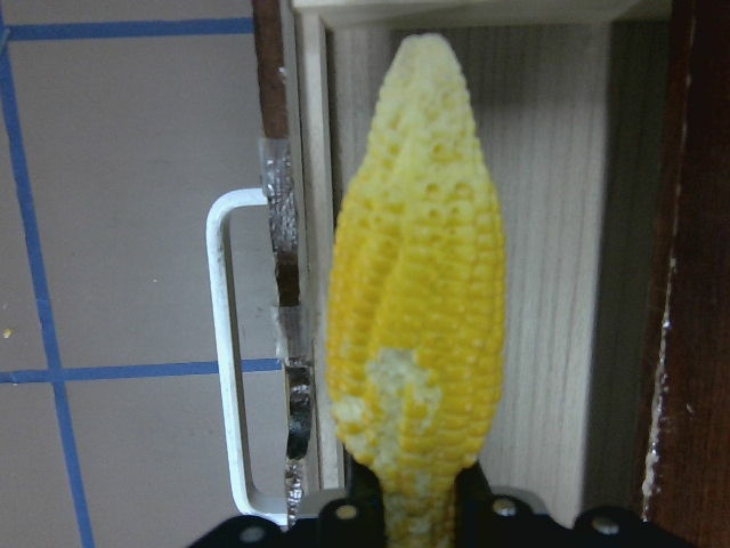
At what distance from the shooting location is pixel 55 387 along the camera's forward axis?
1.321ft

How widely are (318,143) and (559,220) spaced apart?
5.10 inches

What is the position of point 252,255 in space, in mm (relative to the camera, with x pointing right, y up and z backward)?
(-84, 15, -385)

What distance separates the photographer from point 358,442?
134 mm

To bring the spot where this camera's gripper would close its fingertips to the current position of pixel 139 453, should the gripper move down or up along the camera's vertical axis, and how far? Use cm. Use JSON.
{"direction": "down", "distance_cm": 8.3}

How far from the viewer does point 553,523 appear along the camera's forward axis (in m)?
0.114

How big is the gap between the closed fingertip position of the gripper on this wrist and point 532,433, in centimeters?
15.9

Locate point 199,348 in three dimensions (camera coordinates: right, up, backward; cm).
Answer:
(-12.8, -5.5, -40.0)

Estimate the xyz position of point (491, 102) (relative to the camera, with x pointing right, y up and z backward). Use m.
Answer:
(0.058, 0.082, -0.250)

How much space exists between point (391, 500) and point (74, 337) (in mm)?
344

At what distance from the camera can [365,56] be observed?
0.239m

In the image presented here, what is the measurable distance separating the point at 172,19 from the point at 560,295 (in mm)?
296

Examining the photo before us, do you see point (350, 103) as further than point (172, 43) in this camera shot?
No

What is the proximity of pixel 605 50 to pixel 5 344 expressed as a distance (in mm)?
436

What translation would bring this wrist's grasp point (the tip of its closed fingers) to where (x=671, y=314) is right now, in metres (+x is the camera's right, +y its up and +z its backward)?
(0.092, 0.044, -0.022)

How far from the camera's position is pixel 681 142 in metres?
0.169

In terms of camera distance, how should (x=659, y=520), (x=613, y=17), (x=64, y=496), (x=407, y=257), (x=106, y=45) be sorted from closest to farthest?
(x=407, y=257), (x=659, y=520), (x=613, y=17), (x=106, y=45), (x=64, y=496)

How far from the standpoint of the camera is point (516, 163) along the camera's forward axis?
0.259m

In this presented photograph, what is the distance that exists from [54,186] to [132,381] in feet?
0.500

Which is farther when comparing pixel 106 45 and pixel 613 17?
pixel 106 45

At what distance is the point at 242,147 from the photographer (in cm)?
36.6

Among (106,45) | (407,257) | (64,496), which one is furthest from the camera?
(64,496)

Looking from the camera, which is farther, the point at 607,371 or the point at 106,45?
the point at 106,45

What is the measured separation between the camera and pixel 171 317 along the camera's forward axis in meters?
0.393

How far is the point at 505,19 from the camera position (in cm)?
23.4

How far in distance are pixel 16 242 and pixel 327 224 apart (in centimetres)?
27.7

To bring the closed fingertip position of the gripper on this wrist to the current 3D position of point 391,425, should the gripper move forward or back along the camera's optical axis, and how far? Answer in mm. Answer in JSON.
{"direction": "back", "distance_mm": 29}
